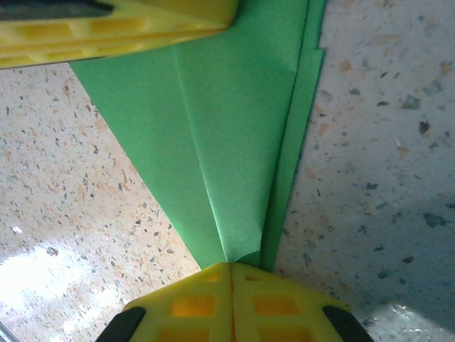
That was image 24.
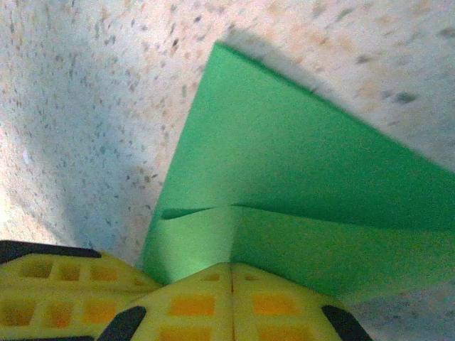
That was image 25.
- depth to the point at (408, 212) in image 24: 0.064 m
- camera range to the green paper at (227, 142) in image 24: 0.078 m
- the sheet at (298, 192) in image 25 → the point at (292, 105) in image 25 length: 0.022 m
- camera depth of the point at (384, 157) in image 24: 0.063 m
